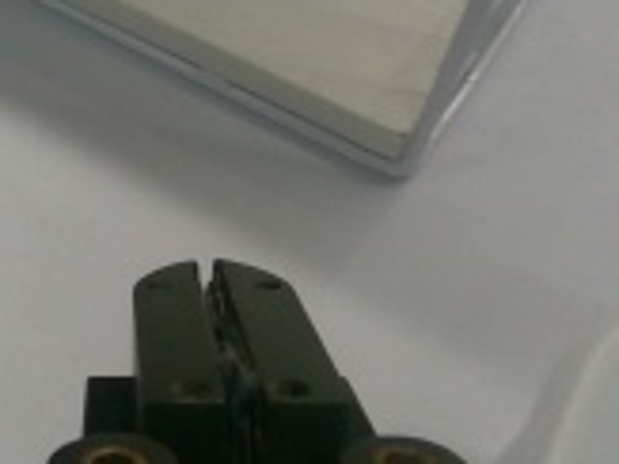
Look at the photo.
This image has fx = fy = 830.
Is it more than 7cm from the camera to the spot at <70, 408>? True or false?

true

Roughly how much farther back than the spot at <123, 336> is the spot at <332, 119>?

approximately 4.0cm

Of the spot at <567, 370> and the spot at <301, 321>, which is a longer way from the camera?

the spot at <567, 370>

